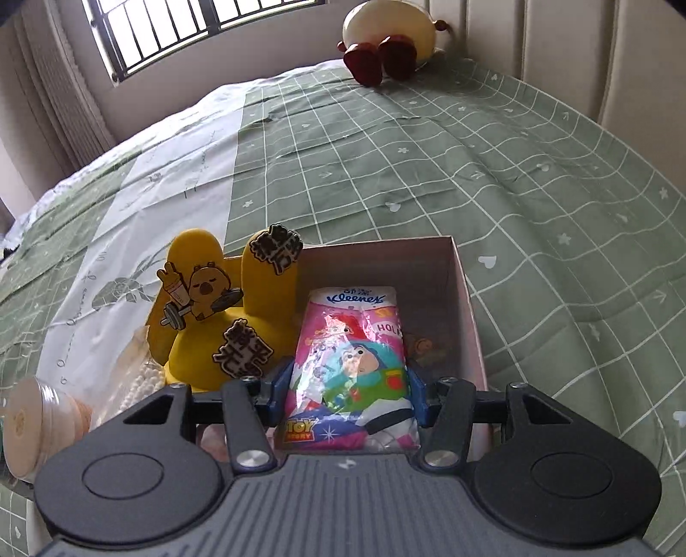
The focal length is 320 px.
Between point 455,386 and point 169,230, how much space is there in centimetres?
38.8

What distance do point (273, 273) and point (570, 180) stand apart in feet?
1.070

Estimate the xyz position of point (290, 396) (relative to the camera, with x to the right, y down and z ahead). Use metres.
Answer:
(-0.021, 0.041, 0.114)

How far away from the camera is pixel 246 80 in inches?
60.89

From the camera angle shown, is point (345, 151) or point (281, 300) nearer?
point (281, 300)

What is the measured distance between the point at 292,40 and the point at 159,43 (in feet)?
2.738

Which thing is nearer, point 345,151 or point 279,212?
point 279,212

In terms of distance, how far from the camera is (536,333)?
0.586ft

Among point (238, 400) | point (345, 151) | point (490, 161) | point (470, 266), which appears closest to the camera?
point (238, 400)

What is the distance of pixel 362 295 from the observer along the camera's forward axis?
0.159 meters

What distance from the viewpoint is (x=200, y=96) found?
1530 millimetres

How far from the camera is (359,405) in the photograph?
0.351ft

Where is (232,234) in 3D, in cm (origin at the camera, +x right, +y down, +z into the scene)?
(-11.9, -5.6, 31.9)

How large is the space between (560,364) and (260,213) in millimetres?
309

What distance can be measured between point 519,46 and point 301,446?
0.619 m

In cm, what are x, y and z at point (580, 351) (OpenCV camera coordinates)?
(14.2, 3.8, 15.3)

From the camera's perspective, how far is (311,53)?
150.9 cm

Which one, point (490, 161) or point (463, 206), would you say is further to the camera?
point (490, 161)

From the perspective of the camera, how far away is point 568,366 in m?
0.153

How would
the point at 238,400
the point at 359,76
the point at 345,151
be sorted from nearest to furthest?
the point at 238,400
the point at 345,151
the point at 359,76

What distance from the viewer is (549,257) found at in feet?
0.702

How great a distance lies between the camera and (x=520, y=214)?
0.252 m

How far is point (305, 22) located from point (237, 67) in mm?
476
